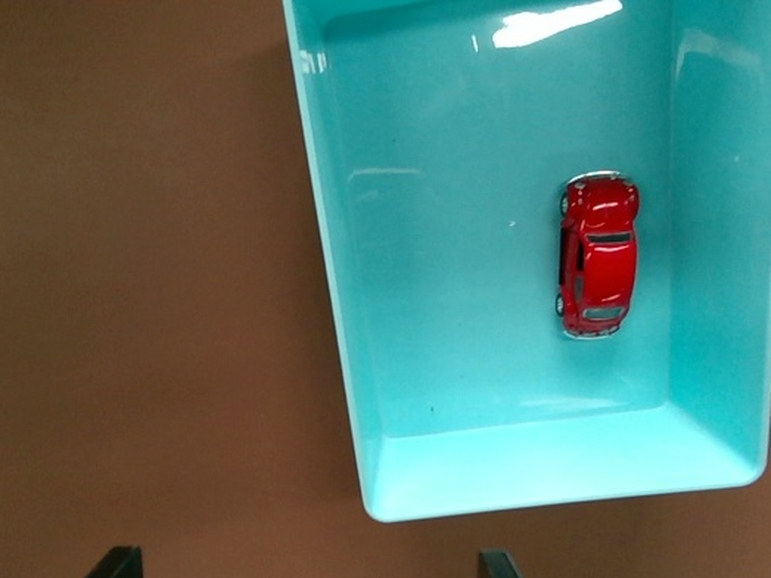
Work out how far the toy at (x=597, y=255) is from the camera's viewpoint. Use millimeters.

~369 mm.

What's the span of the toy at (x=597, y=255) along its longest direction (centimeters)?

~11.2 cm.

